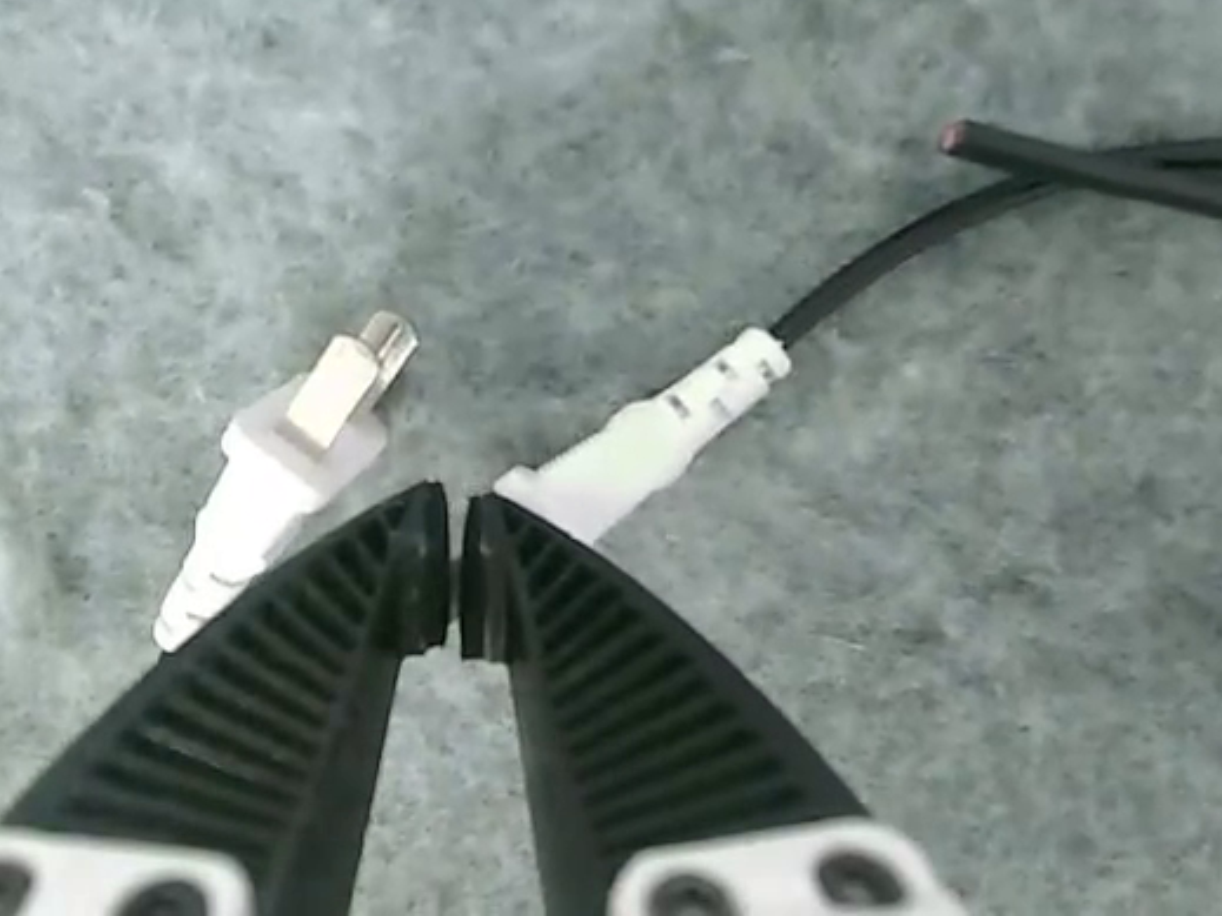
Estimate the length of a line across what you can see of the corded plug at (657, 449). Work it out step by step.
True span ≈ 1.0 cm
Endpoints: (630, 404), (675, 478)
Span in the image = √((675 − 630)² + (478 − 404)²) = 87 px
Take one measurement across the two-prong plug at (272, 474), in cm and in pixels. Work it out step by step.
True span ≈ 1.4 cm
Endpoints: (227, 428), (309, 512)
Span in the image = √((309 − 227)² + (512 − 428)²) = 117 px
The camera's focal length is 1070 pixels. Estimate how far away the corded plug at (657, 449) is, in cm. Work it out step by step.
Distance = focal length × true span / span in the image = 1070 × 1.0 / 87 = 12.3 cm
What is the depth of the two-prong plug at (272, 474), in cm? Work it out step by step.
Distance = focal length × true span / span in the image = 1070 × 1.4 / 117 = 12.8 cm
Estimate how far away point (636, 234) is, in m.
0.135
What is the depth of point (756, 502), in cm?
14.1
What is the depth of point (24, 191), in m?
0.139
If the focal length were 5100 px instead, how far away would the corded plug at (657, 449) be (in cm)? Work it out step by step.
Distance = focal length × true span / span in the image = 5100 × 1.0 / 87 = 58.6 cm
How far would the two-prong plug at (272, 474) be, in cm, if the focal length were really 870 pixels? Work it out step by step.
Distance = focal length × true span / span in the image = 870 × 1.4 / 117 = 10.4 cm
